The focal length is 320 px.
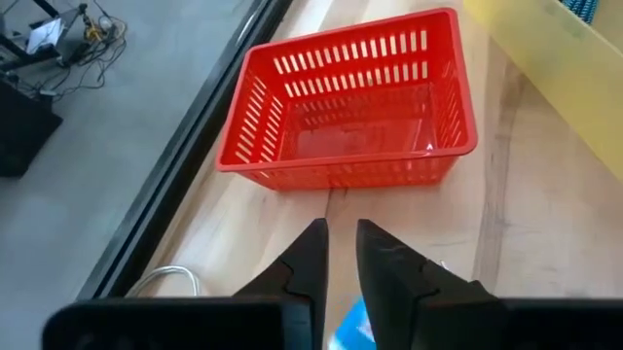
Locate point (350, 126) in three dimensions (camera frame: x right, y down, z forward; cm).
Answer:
(3.0, -4.3, 26.2)

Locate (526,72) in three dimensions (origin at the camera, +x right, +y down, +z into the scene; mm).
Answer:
(159, -79, 234)

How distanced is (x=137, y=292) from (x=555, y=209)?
0.293m

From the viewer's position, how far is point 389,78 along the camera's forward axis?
0.817ft

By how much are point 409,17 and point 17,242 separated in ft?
7.211

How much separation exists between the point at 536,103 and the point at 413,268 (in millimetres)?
217

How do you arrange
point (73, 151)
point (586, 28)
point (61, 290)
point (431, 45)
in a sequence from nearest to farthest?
point (586, 28)
point (431, 45)
point (61, 290)
point (73, 151)

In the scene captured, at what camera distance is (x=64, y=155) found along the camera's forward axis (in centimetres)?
186.2

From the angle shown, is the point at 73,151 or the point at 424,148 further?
the point at 73,151

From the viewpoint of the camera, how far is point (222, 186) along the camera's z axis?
27.1 centimetres

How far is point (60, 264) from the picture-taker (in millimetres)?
1463

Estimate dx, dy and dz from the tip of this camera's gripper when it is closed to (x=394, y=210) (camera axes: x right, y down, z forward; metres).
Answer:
(0.045, 0.003, 0.105)

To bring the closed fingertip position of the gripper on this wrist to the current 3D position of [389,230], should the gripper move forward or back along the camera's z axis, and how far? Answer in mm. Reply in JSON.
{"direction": "forward", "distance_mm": 100}

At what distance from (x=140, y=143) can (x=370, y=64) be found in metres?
1.738

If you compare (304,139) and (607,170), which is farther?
(304,139)

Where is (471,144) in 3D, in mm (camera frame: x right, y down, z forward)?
(81, -17, 162)

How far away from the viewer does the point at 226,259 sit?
23.6 centimetres

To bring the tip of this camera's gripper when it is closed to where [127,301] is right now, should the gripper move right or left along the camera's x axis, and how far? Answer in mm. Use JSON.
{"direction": "left", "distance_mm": 31}

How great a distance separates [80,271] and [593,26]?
1.804 meters

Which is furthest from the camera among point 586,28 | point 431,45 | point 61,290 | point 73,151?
point 73,151

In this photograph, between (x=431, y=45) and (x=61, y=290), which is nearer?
(x=431, y=45)

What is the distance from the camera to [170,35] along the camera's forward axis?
2.135 metres

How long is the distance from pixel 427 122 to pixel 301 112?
10.9cm

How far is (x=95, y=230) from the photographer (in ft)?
4.871

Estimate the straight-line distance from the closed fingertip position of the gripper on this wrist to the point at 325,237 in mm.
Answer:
21

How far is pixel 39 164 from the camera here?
1.904m

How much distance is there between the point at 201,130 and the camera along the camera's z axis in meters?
0.293
